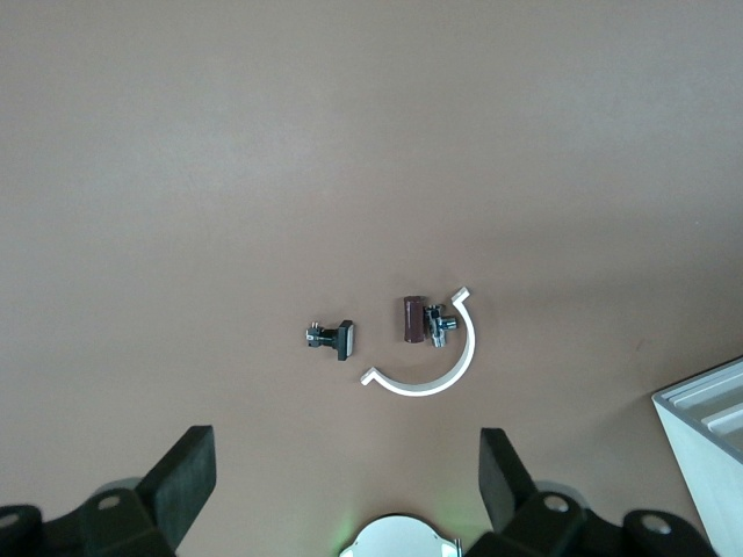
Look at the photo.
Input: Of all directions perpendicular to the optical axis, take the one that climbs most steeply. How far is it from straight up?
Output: about 78 degrees
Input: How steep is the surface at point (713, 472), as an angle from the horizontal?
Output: about 89 degrees
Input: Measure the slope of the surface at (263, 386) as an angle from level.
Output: about 0 degrees
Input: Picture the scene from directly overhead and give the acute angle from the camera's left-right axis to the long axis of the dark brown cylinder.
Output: about 89 degrees
